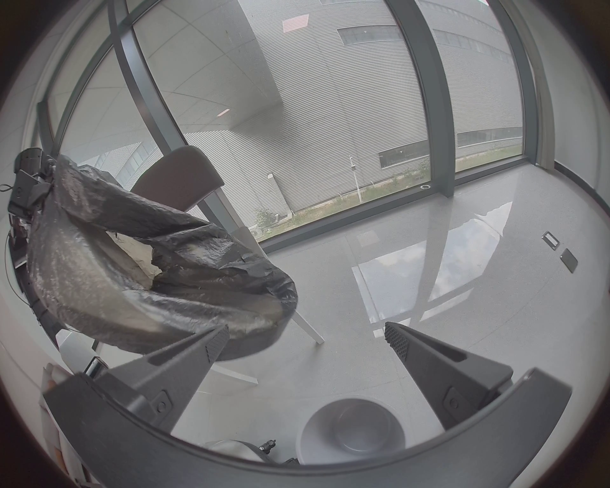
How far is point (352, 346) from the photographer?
0.536 meters

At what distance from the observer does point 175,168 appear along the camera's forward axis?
1.435ft

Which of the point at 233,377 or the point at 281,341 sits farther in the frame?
the point at 281,341

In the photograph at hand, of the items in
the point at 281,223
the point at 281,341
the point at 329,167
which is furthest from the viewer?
the point at 281,223

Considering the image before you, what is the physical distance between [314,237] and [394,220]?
0.522 metres

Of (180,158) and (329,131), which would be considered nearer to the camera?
(180,158)

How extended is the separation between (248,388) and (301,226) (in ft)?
3.189

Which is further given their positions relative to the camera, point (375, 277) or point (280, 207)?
point (280, 207)

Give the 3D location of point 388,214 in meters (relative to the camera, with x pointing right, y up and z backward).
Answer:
(0.542, 0.194, -0.988)

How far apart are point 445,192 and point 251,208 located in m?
1.320

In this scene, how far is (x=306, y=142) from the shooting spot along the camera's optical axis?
83.1 centimetres

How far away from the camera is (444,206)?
83.3 cm

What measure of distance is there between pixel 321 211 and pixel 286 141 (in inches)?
19.23

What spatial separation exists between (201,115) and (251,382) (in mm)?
1301

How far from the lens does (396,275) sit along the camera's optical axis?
0.675m

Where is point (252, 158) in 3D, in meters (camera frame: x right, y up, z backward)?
(-0.300, 0.492, -0.860)

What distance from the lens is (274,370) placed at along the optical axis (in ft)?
1.829

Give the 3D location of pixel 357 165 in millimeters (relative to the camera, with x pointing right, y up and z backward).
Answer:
(318, 478, -916)

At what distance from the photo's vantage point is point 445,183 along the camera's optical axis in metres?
0.849

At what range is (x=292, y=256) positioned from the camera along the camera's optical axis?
104.2 cm

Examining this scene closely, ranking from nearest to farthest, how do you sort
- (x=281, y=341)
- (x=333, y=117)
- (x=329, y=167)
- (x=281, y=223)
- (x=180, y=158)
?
(x=180, y=158), (x=281, y=341), (x=333, y=117), (x=329, y=167), (x=281, y=223)

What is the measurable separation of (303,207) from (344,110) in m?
0.630

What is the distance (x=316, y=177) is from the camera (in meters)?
0.950
